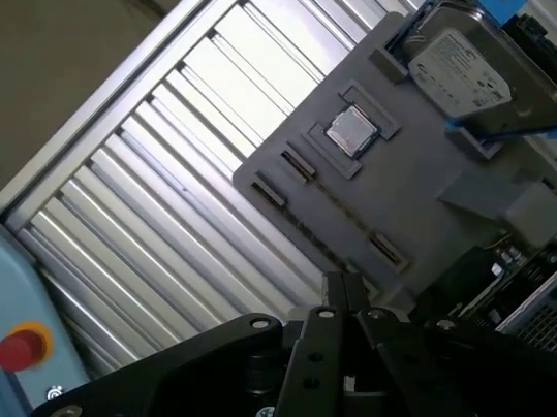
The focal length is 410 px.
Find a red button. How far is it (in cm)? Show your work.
Location: (21, 350)
Opposite edges: (12, 334), (29, 367)
Span in pixels = √((29 - 12)² + (367 - 334)²) = 37 px
Real span ≈ 2.9 cm
Depth = focal length · real span / span in pixels = 410 · 2.9 / 37 = 32.1 cm
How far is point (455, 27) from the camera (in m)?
0.230
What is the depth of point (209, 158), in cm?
36.3
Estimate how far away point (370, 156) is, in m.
0.355
